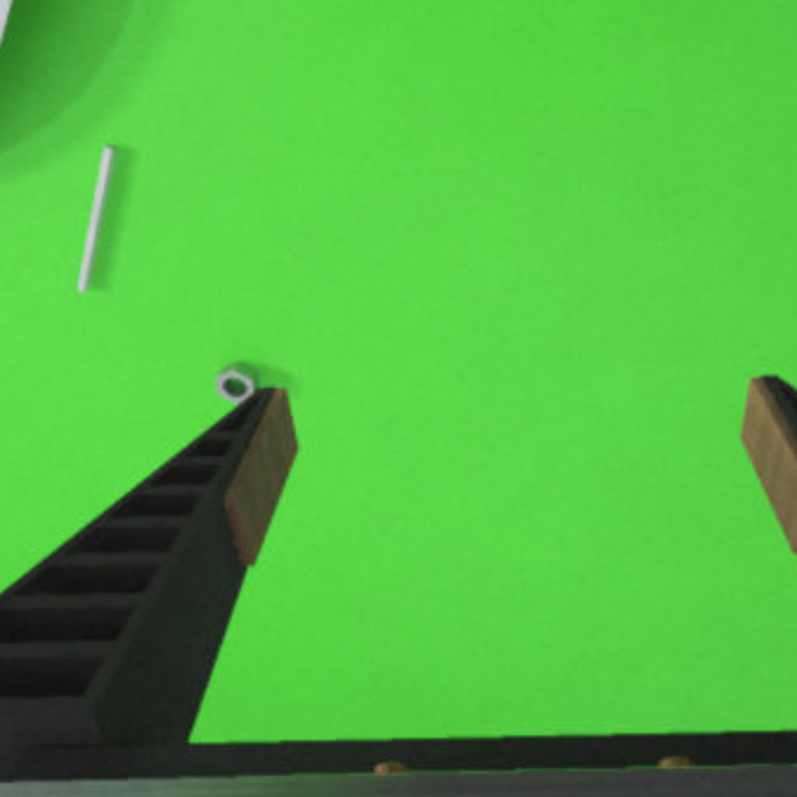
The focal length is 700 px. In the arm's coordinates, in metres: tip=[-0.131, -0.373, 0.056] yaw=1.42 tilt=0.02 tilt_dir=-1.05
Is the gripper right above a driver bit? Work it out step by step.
Driver bit: pixel (98, 216)
Spot straight below the gripper: (516, 200)
Error right in the image ~ -0.165 m
Error up in the image ~ -0.002 m
Image right, in the arm's axes = (cos(yaw), sin(yaw)) = (cos(1.42), sin(1.42)) = (0.150, 0.989)
Image up, in the arm's axes = (-sin(yaw), cos(yaw)) = (-0.989, 0.150)
Move = error right * image right + error up * image up = -0.165 * (0.150, 0.989) + (-0.002) * (-0.989, 0.150) = (-0.023, -0.163) m
New position = tip + move = (-0.131, -0.373) + (-0.023, -0.163) = (-0.154, -0.536) m
Length of the move = sqrt((-0.023)**2 + (-0.163)**2) = 0.165 m
Lined up (within 0.02 m)? 0.165 >= 0.02, so no
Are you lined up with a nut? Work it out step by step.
Nut: pixel (230, 386)
Spot straight below the gripper: (516, 200)
Error right in the image ~ -0.131 m
Error up in the image ~ -0.085 m
Image right, in the arm's axes = (cos(yaw), sin(yaw)) = (cos(1.42), sin(1.42)) = (0.150, 0.989)
Image up, in the arm's axes = (-sin(yaw), cos(yaw)) = (-0.989, 0.150)
Move = error right * image right + error up * image up = -0.131 * (0.150, 0.989) + (-0.085) * (-0.989, 0.150) = (0.064, -0.142) m
New position = tip + move = (-0.131, -0.373) + (0.064, -0.142) = (-0.067, -0.515) m
Length of the move = sqrt(0.064**2 + (-0.142)**2) = 0.156 m
Lined up (within 0.02 m)? 0.156 >= 0.02, so no
